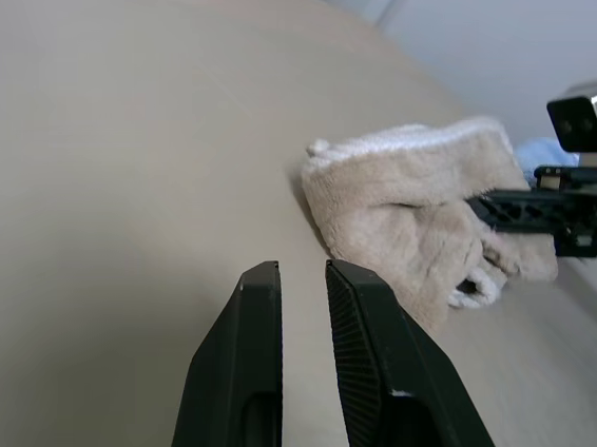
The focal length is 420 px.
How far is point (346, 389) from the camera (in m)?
0.077
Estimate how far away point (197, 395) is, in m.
0.062
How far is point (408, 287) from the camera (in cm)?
21.5
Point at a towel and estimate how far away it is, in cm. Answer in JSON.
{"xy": [387, 191], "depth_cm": 21.7}
